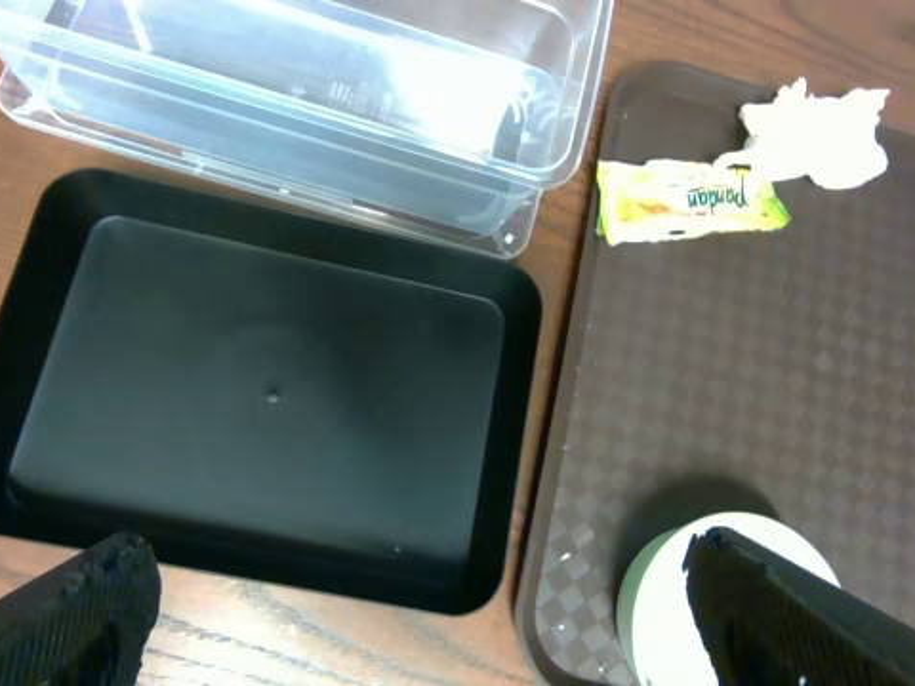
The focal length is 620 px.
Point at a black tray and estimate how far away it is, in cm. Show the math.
Location: (246, 401)
Edge pixels: (212, 571), (277, 213)
Size in the image = sqrt((277 - 212)**2 + (571 - 213)**2) = 364 px
Real size ~ 19.6 cm
Distance from the camera = focal length * real size / size in the image = 620 * 19.6 / 364 = 33.4 cm
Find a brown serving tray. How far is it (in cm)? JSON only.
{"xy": [784, 383], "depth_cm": 39.1}
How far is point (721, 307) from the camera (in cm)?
39.7
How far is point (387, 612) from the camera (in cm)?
32.8
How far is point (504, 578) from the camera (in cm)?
33.9
